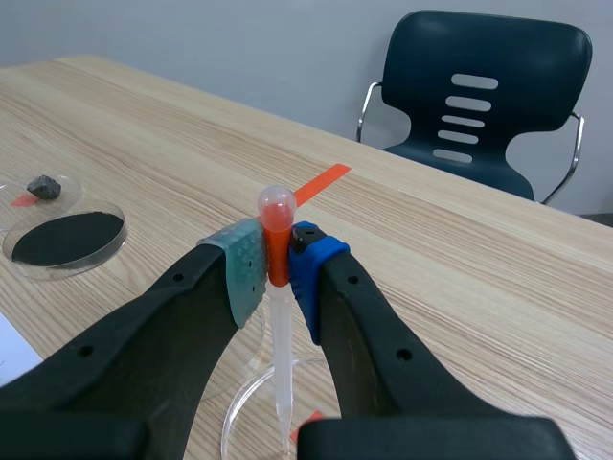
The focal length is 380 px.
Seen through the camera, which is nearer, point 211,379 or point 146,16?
point 211,379

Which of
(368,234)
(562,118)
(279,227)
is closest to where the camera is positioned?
(279,227)

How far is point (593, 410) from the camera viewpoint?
214 millimetres

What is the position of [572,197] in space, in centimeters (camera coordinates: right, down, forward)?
(97.5, -11.3, 138.7)

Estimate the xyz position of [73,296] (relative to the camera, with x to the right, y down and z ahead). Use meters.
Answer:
(-0.171, 0.049, 0.266)

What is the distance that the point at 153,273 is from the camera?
0.941 ft

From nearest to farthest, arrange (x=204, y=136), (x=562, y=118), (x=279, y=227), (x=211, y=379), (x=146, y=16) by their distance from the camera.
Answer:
(x=279, y=227), (x=211, y=379), (x=204, y=136), (x=562, y=118), (x=146, y=16)

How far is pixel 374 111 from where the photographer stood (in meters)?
1.100

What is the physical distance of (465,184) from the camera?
408 mm

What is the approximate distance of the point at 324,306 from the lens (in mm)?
95

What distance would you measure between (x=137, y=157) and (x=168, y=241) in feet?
0.539

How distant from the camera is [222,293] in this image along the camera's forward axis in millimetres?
96

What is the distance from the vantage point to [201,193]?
0.375 m

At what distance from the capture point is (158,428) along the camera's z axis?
2.82 inches

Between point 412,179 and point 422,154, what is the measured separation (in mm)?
698

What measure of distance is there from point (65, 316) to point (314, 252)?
0.766 feet

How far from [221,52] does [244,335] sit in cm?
94.1

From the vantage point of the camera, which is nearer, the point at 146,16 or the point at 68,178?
the point at 68,178

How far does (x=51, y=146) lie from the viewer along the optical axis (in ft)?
1.456

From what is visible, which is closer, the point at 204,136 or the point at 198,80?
the point at 204,136

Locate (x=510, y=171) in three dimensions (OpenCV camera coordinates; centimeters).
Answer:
(53.5, -15.3, 100.1)

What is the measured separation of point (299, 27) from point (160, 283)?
1.028 m

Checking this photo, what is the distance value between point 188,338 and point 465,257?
28.1cm
